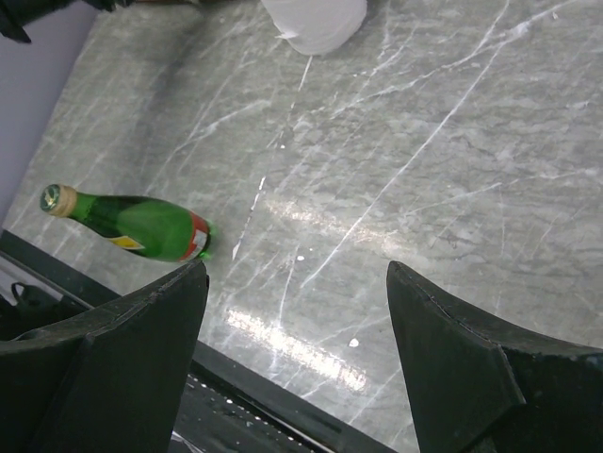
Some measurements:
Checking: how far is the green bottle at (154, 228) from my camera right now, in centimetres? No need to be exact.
Looks like 39 cm.
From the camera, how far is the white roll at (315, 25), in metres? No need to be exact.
Its depth is about 0.43 m.
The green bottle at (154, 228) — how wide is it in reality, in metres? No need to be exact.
Looks like 0.05 m.
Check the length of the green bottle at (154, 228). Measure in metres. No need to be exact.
Roughly 0.18 m.
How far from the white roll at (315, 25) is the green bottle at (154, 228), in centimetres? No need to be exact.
That's roughly 29 cm.
